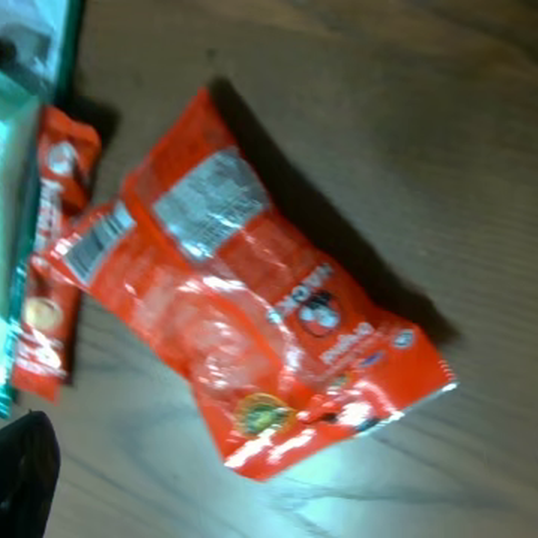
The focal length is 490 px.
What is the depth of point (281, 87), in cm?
21.5
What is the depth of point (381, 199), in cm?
21.4
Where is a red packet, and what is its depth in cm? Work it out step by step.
Position in the image: (308, 366)
Edge pixels: (126, 178), (356, 433)
Size in the image = sqrt((356 - 126)**2 + (433 - 178)**2) = 343 px
True size ~ 15.1 cm
Depth = focal length * true size / size in the image = 490 * 15.1 / 343 = 21.6 cm
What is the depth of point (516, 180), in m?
0.200
